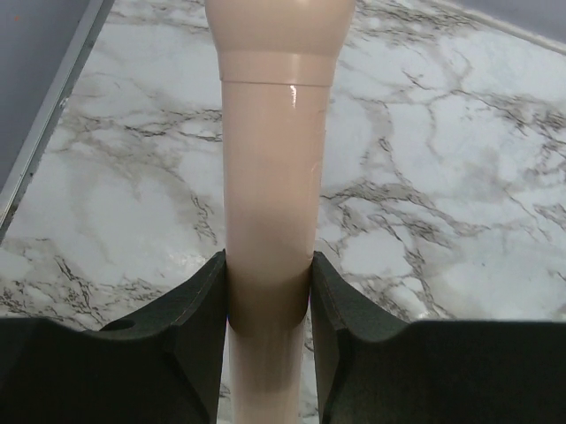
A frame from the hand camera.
point (221, 231) camera depth - 263 millimeters
point (334, 271) distance from viewpoint - 118 millimeters
range point (221, 231) to point (351, 83) - 170 millimeters
